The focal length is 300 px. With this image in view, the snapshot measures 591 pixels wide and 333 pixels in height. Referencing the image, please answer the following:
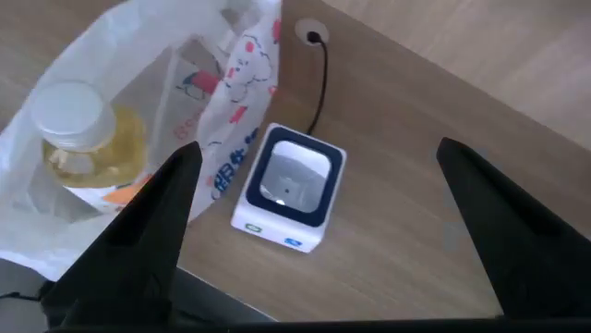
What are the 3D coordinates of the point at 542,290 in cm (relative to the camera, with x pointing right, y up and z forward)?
(6.1, -3.1, 7.3)

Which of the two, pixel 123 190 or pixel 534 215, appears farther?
pixel 123 190

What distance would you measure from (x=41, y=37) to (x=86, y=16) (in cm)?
5.5

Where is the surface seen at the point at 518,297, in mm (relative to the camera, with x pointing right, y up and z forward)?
(60, -35, 80)

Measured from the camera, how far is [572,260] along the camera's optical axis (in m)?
0.071

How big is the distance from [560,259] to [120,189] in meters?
0.239

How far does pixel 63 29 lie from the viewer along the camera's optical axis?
34.2 cm

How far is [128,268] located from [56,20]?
1.338 ft

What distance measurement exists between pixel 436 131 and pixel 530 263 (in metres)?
0.367

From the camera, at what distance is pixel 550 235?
3.11 inches

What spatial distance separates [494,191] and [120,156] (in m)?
0.214

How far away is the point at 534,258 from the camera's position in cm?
7.5

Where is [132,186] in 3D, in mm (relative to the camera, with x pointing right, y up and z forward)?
(-119, -15, 221)

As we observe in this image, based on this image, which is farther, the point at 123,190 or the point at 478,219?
the point at 123,190

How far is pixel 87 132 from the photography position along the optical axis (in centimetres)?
17.9

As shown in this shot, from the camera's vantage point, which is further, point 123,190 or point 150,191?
point 123,190

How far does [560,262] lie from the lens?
0.233 feet

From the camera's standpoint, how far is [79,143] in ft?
0.599

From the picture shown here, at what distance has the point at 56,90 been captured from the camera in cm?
18.0

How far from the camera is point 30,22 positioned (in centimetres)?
33.6
